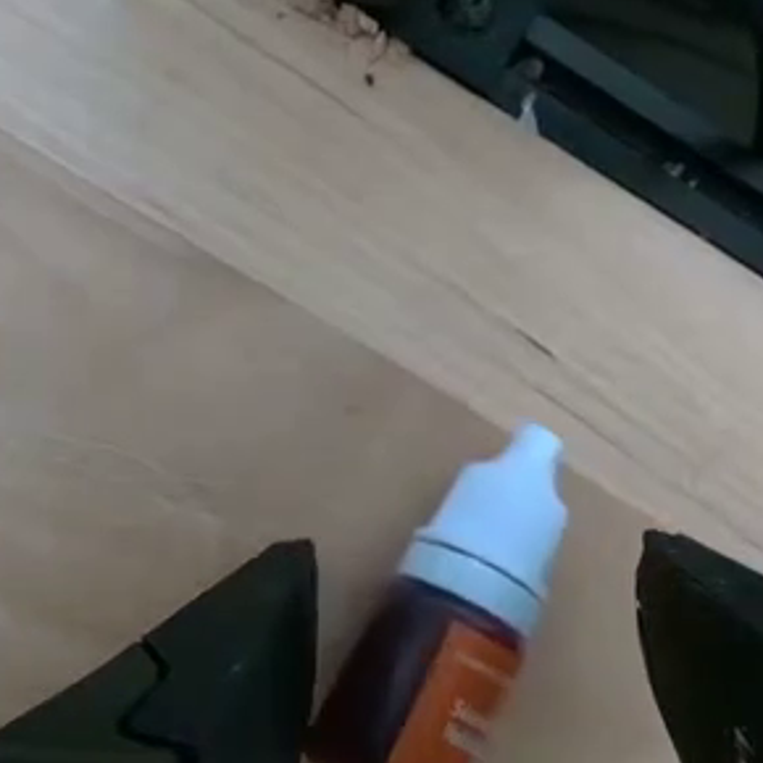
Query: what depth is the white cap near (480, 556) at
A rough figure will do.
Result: ~10 cm
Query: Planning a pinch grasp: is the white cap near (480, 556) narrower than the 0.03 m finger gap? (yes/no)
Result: yes
